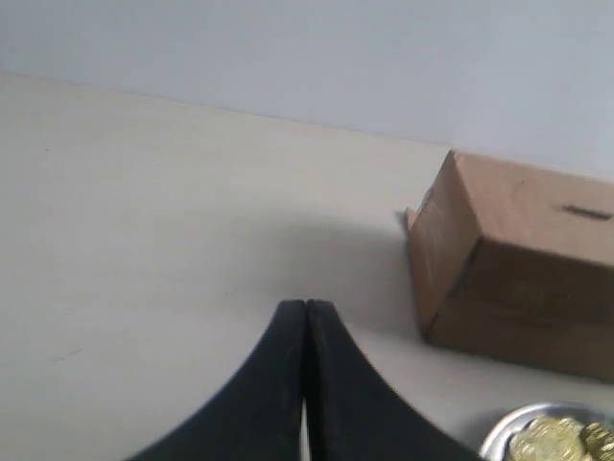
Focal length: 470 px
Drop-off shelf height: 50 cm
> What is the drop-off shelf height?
50 cm
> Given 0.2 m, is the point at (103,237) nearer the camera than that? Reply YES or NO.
NO.
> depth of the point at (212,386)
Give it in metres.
0.307
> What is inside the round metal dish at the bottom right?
Some yellowish, lumpy items are in the round metal dish.
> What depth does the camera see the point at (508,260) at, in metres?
0.323
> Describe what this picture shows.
A pale tabletop holds a brown box-like object with a slot in its top and a round metal dish of yellowish items, with dark gripper fingers in the foreground.
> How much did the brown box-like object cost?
The photo can't show what it cost.
